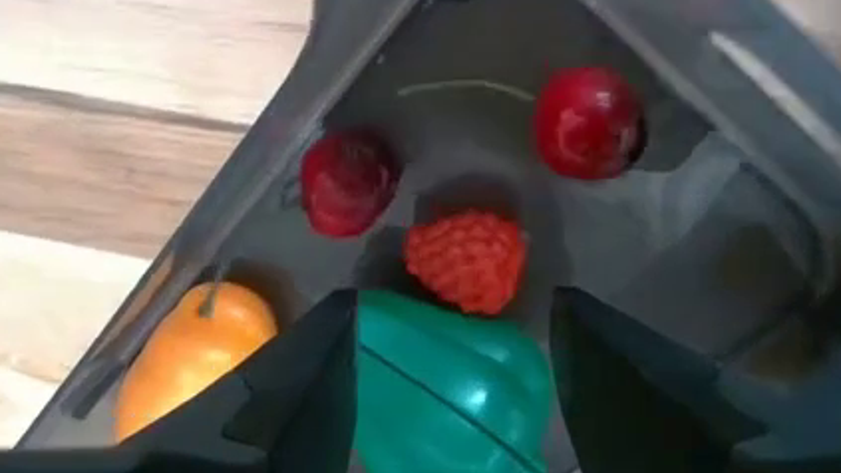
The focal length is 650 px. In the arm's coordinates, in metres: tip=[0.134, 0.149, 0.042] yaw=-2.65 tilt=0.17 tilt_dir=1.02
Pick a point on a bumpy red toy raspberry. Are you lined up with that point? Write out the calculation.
Bumpy red toy raspberry: pixel (466, 251)
Spot straight below the gripper: (474, 225)
Error right in the image ≈ -0.001 m
Error up in the image ≈ -0.005 m
Image right, in the arm's axes = (cos(yaw), sin(yaw)) = (cos(-2.65), sin(-2.65)) = (-0.882, -0.472)
Image up, in the arm's axes = (-sin(yaw), cos(yaw)) = (0.472, -0.882)
Move = error right × image right + error up × image up = -0.001 × (-0.882, -0.472) + (-0.005) × (0.472, -0.882) = (-0.001, 0.005) m
Target = tip + move = (0.134, 0.149) + (-0.001, 0.005) = (0.133, 0.154) m
Length of the move = √((-0.001)² + 0.005²) = 0.005 m
Lined up (within 0.02 m)? 0.005 < 0.02, so yes
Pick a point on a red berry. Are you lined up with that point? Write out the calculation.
Red berry: pixel (585, 122)
Spot straight below the gripper: (474, 225)
Error right in the image ≈ 0.021 m
Error up in the image ≈ 0.024 m
Image right, in the arm's axes = (cos(yaw), sin(yaw)) = (cos(-2.65), sin(-2.65)) = (-0.882, -0.472)
Image up, in the arm's axes = (-sin(yaw), cos(yaw)) = (0.472, -0.882)
Move = error right × image right + error up × image up = 0.021 × (-0.882, -0.472) + 0.024 × (0.472, -0.882) = (-0.007, -0.031) m
Target = tip + move = (0.134, 0.149) + (-0.007, -0.031) = (0.127, 0.118) m
Length of the move = √((-0.007)² + (-0.031)²) = 0.032 m
Lined up (within 0.02 m)? 0.032 ≥ 0.02, so no
